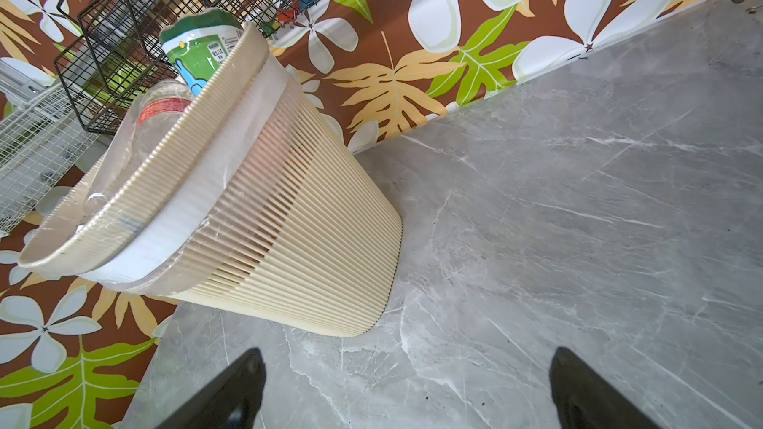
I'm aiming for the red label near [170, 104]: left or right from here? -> left
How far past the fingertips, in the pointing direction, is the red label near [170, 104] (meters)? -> 0.183
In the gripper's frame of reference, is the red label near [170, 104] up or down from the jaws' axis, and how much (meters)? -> 0.050 up
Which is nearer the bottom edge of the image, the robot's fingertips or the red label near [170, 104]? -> the robot's fingertips
